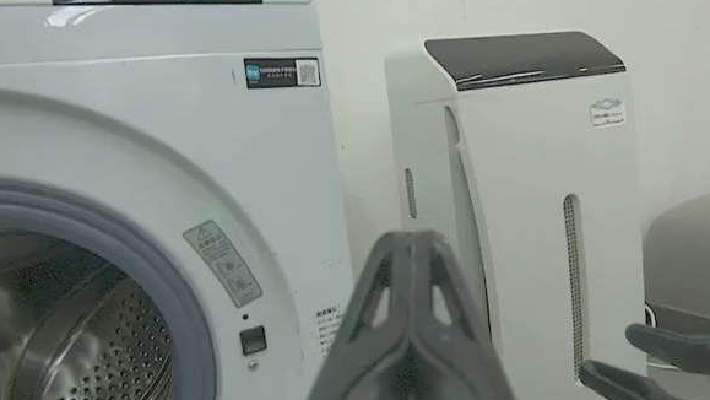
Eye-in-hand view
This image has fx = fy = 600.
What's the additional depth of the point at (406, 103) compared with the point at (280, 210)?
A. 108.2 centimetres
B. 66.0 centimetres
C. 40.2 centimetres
C. 40.2 centimetres
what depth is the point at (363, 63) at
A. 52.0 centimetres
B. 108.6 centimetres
B. 108.6 centimetres
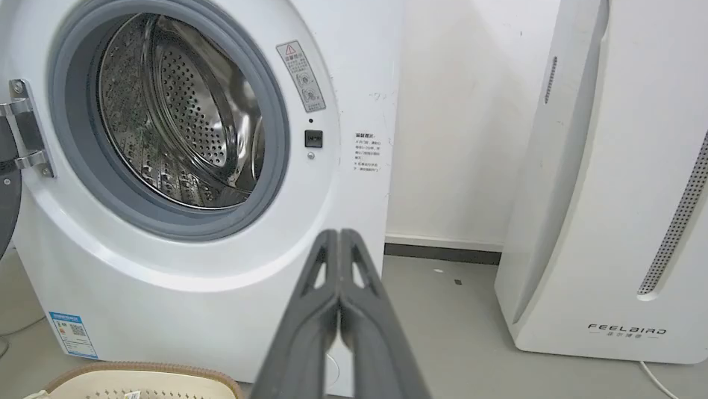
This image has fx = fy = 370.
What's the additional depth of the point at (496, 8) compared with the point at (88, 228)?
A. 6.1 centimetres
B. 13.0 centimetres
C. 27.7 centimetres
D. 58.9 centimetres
C. 27.7 centimetres
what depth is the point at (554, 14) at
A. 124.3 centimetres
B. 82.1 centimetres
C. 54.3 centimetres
B. 82.1 centimetres
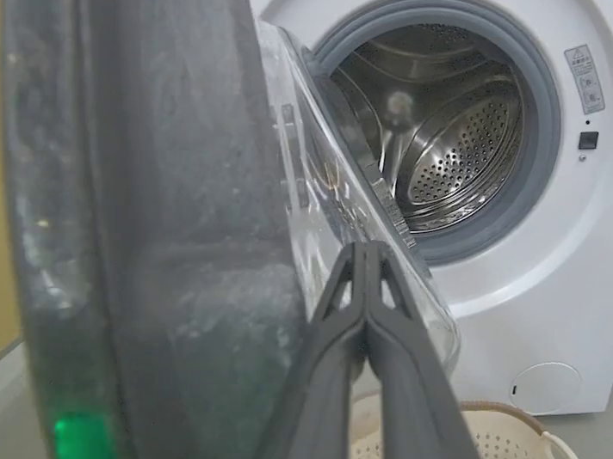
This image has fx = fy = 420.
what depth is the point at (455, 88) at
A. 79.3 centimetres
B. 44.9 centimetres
A. 79.3 centimetres
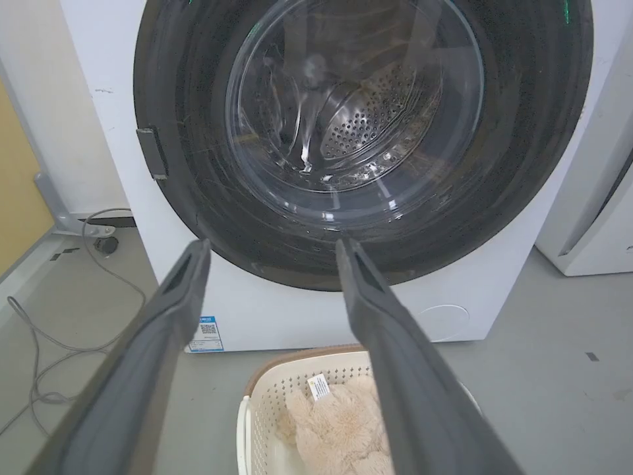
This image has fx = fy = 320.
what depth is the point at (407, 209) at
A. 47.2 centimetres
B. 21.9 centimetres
A. 47.2 centimetres
